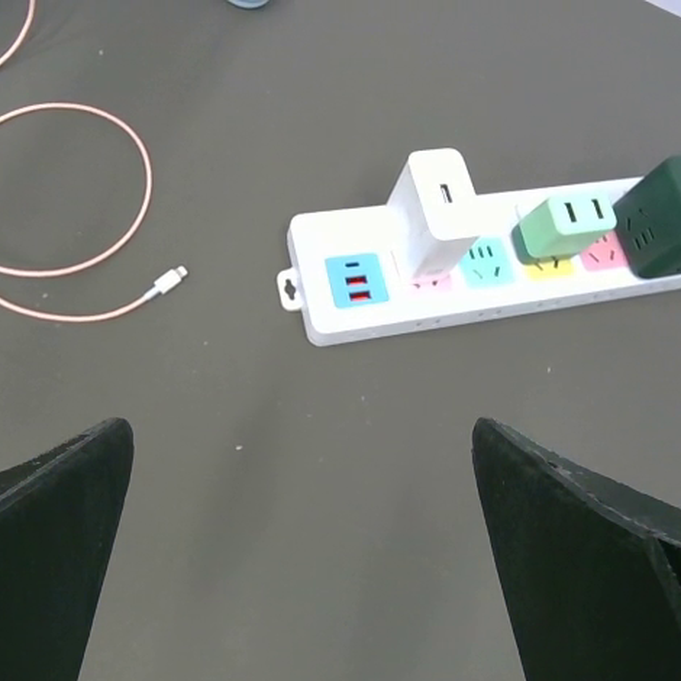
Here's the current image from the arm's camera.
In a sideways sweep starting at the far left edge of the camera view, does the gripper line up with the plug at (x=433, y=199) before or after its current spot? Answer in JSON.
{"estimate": "after"}

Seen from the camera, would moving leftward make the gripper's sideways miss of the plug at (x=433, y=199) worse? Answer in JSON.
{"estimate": "yes"}

